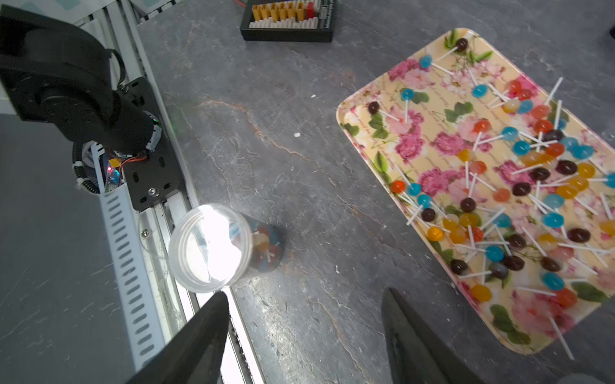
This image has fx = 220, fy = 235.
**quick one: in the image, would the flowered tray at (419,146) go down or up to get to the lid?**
Down.

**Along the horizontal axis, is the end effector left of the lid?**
No.

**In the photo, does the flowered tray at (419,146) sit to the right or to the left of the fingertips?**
Right.

